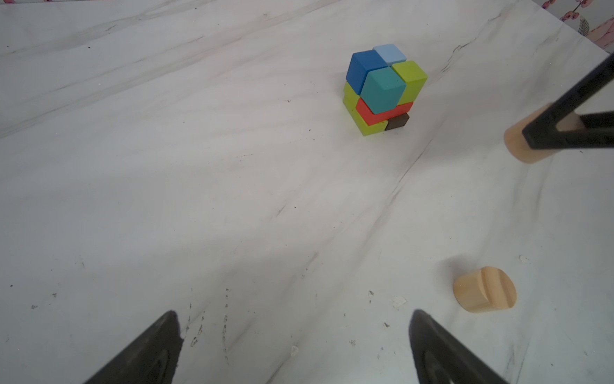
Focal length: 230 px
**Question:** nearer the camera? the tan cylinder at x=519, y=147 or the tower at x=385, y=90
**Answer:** That would be the tan cylinder.

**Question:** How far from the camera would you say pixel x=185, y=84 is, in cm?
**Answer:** I'd say 29.8 cm.

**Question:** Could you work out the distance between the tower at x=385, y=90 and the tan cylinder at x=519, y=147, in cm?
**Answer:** Around 12.0 cm, point to point.

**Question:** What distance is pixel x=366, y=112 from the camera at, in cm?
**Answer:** I'd estimate 27.5 cm.

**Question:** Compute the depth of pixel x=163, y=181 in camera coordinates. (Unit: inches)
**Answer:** It's 9.1 in away.

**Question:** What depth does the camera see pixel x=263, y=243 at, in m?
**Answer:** I'd estimate 0.213 m.

